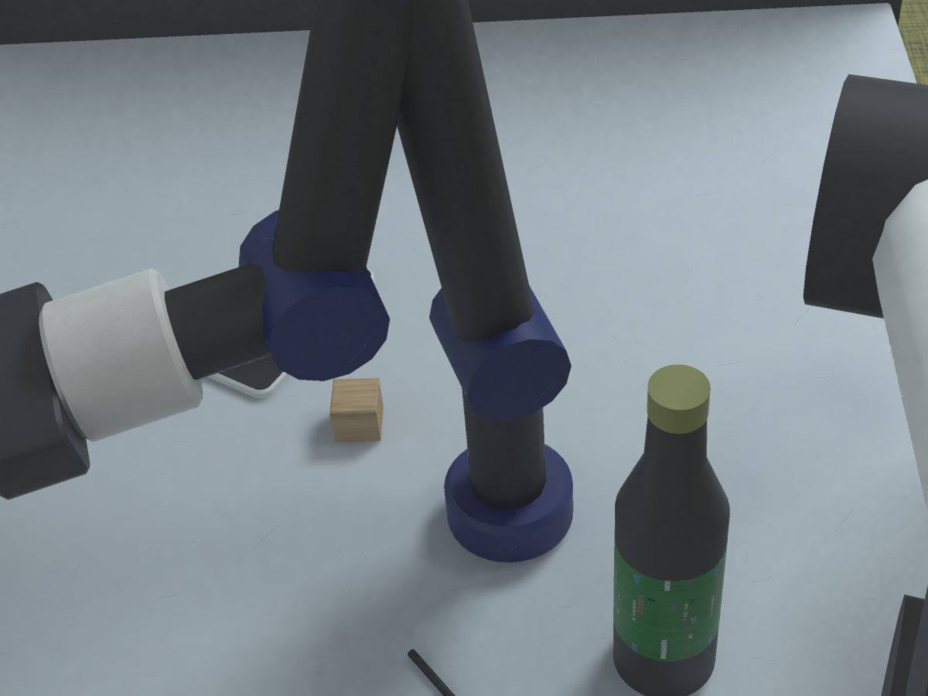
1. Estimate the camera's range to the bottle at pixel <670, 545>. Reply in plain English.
Its depth is about 76.9 cm.
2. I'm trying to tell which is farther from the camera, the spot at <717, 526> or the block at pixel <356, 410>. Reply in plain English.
The block at pixel <356, 410> is the more distant one.
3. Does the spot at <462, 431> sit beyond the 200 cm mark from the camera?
no
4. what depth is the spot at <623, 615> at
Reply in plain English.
It's roughly 83.4 cm from the lens.
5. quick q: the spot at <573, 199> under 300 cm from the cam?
yes
